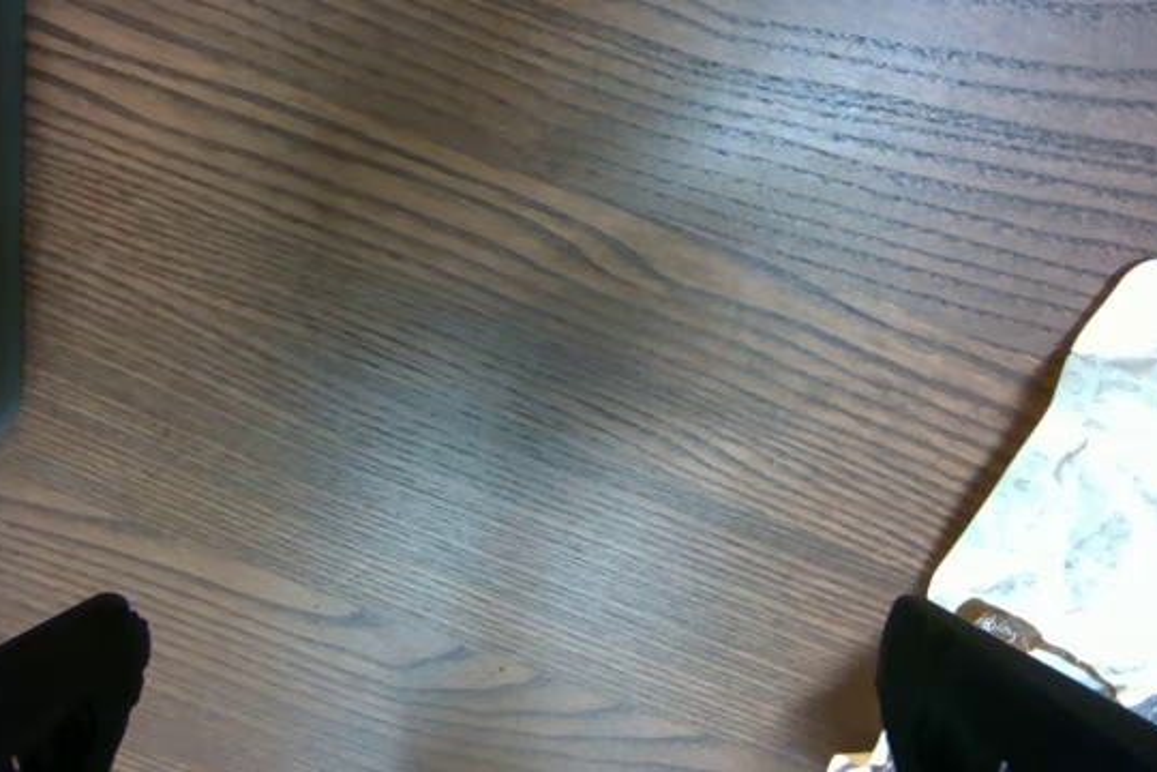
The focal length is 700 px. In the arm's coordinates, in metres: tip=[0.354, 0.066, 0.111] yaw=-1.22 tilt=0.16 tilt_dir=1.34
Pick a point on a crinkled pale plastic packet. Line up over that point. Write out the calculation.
Crinkled pale plastic packet: pixel (1068, 554)
Where the gripper would land: (551, 364)
Offset right in the image ≈ 0.146 m
Offset up in the image ≈ -0.045 m
Image right, in the arm's axes = (cos(yaw), sin(yaw)) = (cos(-1.22), sin(-1.22)) = (0.344, -0.939)
Image up, in the arm's axes = (-sin(yaw), cos(yaw)) = (0.939, 0.344)
Move = offset right × image right + offset up × image up = 0.146 × (0.344, -0.939) + (-0.045) × (0.939, 0.344) = (0.008, -0.153) m
New position = tip + move = (0.354, 0.066) + (0.008, -0.153) = (0.362, -0.087) m
Distance to move = √(0.008² + (-0.153)²) = 0.153 m
Lined up before moving (within 0.02 m)? 0.153 ≥ 0.02, so no
